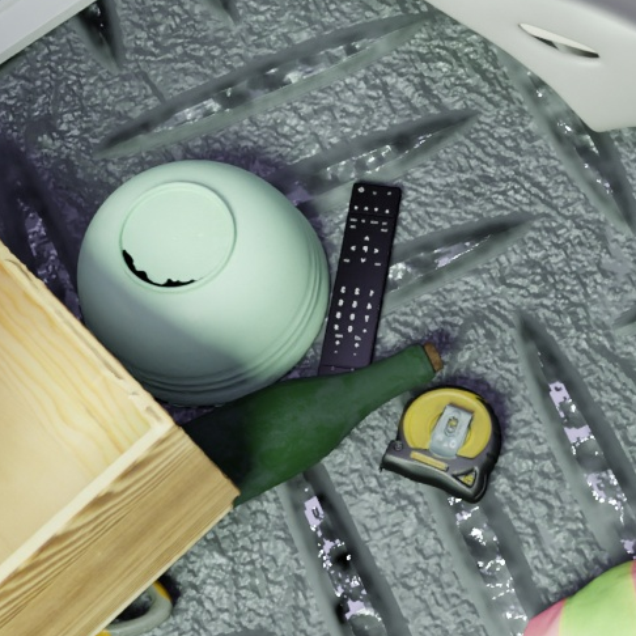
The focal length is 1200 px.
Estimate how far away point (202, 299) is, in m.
0.655
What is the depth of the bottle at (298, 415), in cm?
67.5
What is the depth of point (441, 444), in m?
0.663
